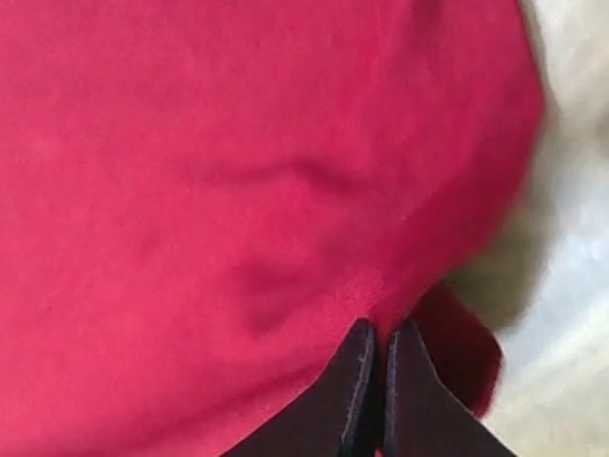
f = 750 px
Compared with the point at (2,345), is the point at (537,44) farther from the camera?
No
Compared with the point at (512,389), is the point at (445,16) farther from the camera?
No
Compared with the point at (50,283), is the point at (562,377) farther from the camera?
No
